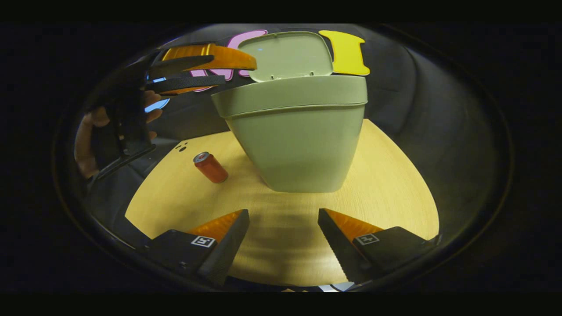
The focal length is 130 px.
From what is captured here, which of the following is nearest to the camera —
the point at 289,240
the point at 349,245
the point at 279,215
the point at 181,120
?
the point at 349,245

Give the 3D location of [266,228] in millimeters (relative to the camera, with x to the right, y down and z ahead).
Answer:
(-31, 139, 247)

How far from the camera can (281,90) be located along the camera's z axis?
12.0cm

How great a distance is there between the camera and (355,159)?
33.9 cm

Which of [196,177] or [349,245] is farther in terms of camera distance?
[196,177]

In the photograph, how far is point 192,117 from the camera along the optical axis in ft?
1.77

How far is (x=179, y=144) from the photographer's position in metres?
0.69

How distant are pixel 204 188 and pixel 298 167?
31.2cm

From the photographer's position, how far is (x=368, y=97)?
38.4 centimetres

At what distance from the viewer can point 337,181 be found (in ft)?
0.82

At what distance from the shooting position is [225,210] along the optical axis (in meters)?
0.29

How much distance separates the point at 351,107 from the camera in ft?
0.41

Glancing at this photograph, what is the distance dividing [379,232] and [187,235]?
0.15m

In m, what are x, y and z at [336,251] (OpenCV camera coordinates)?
(0.049, 0.084, 0.086)

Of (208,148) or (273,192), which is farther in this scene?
(208,148)

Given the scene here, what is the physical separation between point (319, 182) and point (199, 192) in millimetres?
352

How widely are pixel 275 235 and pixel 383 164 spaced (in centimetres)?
36.0
